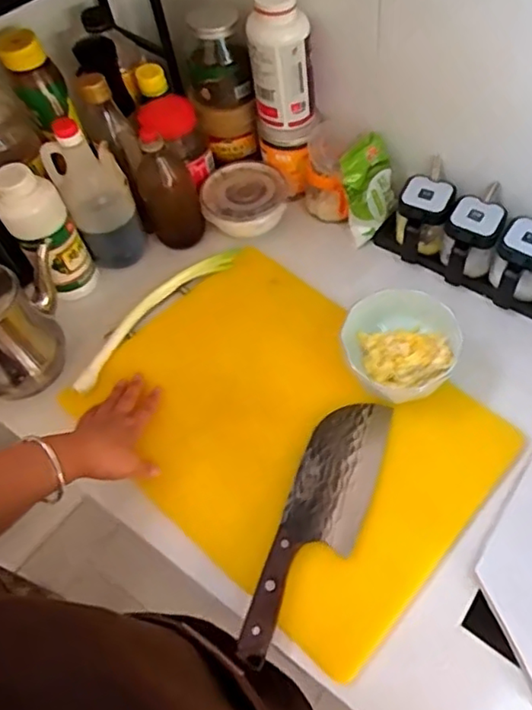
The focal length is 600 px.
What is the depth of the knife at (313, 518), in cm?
63.9
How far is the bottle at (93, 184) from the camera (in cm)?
78.7
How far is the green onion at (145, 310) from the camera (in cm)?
80.2
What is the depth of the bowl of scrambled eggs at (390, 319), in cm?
73.7
